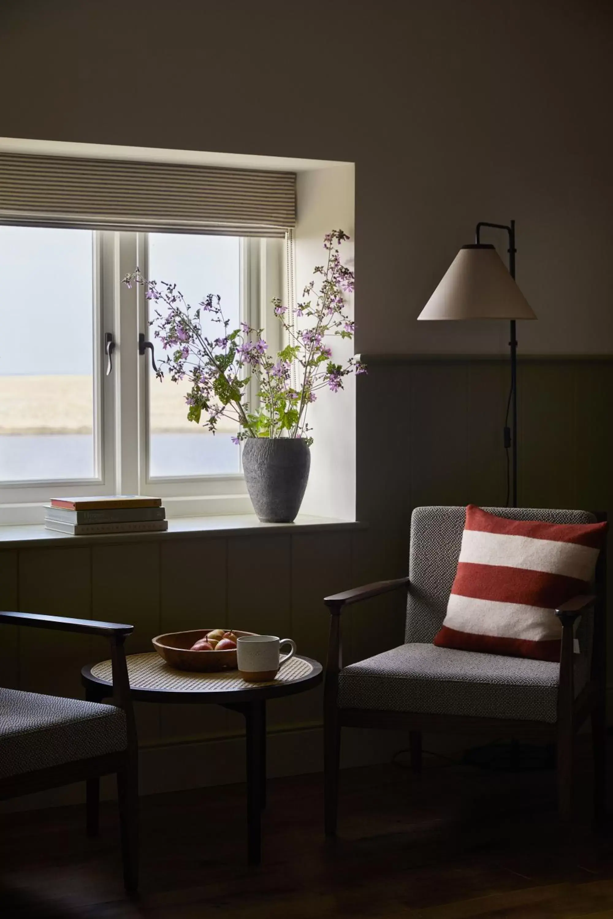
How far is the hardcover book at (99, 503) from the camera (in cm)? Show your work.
Edge pixels: (50, 505), (161, 500)
Actual span ≈ 31.9 cm
Span in the image = sqrt((161 - 50)^2 + (505 - 500)^2) = 111 px
Focal length ≈ 1100 px
Depth = focal length * actual span / span in the image = 1100 * 31.9 / 111 = 316.1 cm
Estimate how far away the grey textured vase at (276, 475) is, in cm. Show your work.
Edge pixels: (278, 437), (278, 523)
Actual span ≈ 26.5 cm
Span in the image = 523 - 437 = 86 px
Depth = focal length * actual span / span in the image = 1100 * 26.5 / 86 = 339.0 cm
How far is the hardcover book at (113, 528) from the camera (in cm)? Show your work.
Edge pixels: (45, 527), (168, 528)
Actual span ≈ 35.1 cm
Span in the image = sqrt((168 - 45)^2 + (528 - 527)^2) = 123 px
Depth = focal length * actual span / span in the image = 1100 * 35.1 / 123 = 313.9 cm
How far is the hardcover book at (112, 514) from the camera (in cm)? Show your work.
Edge pixels: (44, 515), (165, 515)
Actual span ≈ 34.6 cm
Span in the image = 165 - 44 = 121 px
Depth = focal length * actual span / span in the image = 1100 * 34.6 / 121 = 314.5 cm
